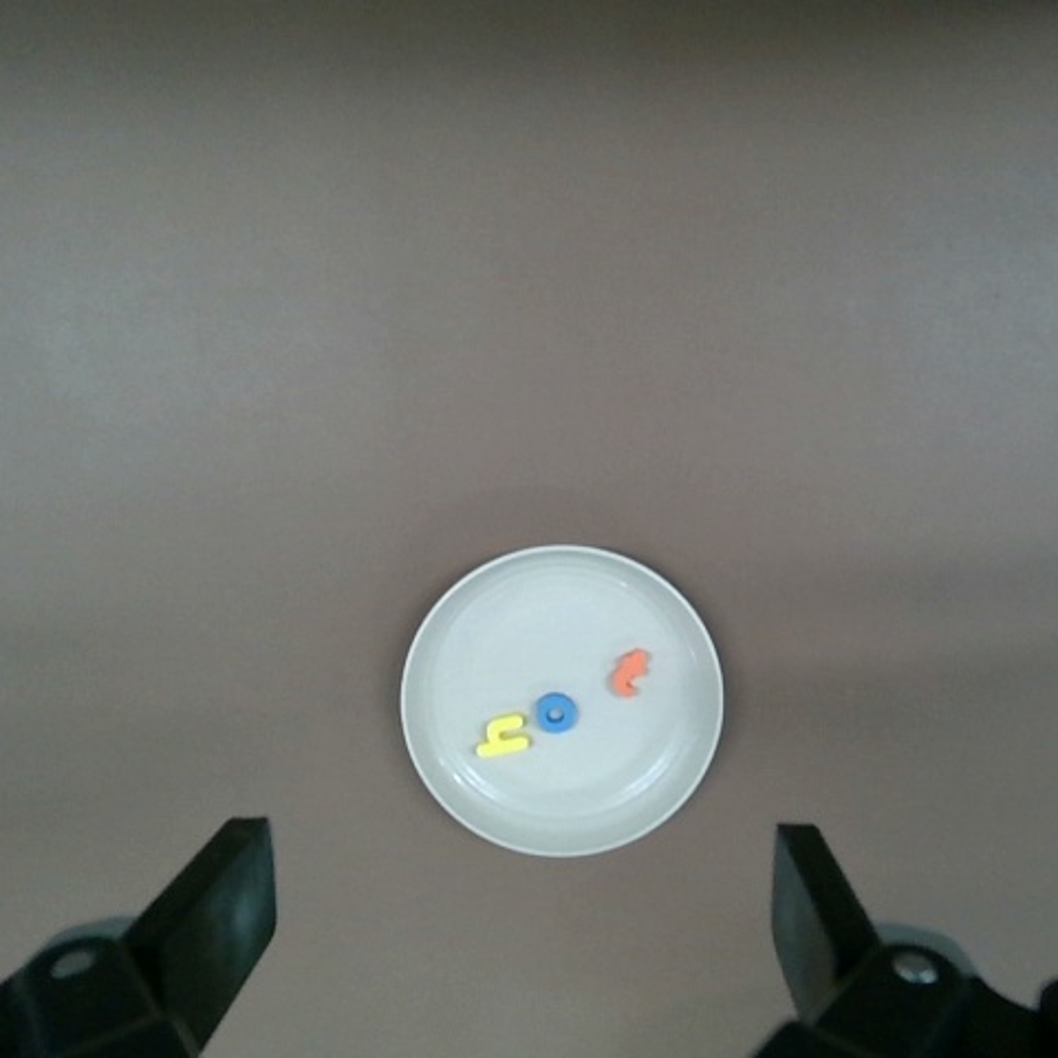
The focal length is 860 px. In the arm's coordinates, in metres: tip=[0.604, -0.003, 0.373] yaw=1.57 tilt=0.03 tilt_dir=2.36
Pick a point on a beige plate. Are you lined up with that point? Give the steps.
Beige plate: at (563, 607)
Where the gripper would land: (551, 573)
Offset right in the image ≈ 0.006 m
Offset up in the image ≈ -0.022 m
Image right, in the arm's axes = (cos(yaw), sin(yaw)) = (cos(1.57), sin(1.57)) = (0.001, 1.000)
Image up, in the arm's axes = (-sin(yaw), cos(yaw)) = (-1.000, 0.001)
Move = offset right * image right + offset up * image up = 0.006 * (0.001, 1.000) + (-0.022) * (-1.000, 0.001) = (0.022, 0.006) m
Goal = tip + move = (0.604, -0.003) + (0.022, 0.006) = (0.626, 0.003) m
Distance to move = sqrt(0.022^2 + 0.006^2) = 0.023 m
Lined up (within 0.02 m)? 0.023 >= 0.02, so no
